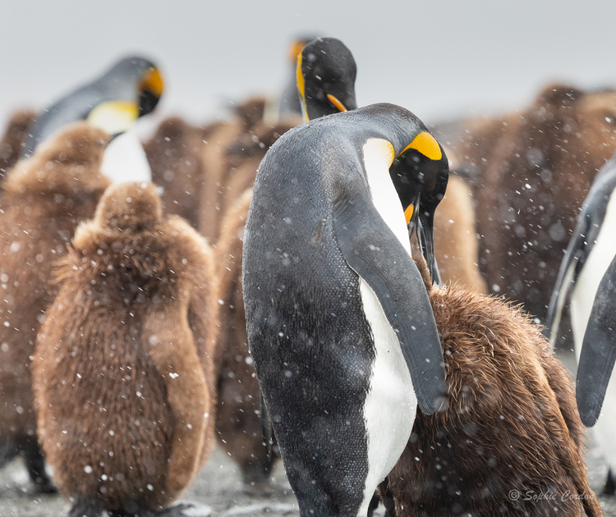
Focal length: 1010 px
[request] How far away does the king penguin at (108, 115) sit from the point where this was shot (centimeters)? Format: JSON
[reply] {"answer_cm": 226.8}
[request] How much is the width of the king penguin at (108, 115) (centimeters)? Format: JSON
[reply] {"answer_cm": 25.8}
